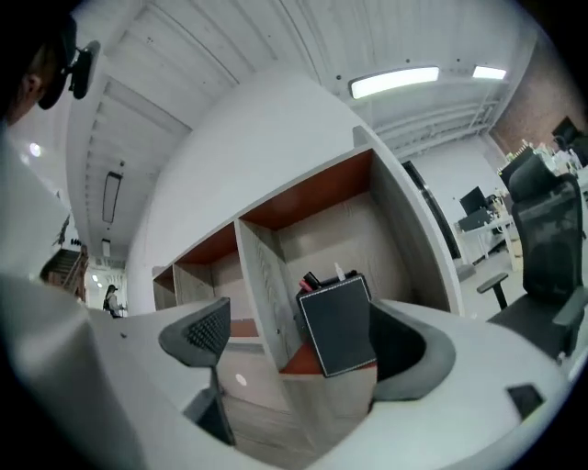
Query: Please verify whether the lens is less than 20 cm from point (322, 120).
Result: no
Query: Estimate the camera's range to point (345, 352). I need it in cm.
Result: 12.7 cm
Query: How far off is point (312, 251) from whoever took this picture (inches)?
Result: 12.0 in
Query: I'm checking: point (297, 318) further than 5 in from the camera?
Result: yes
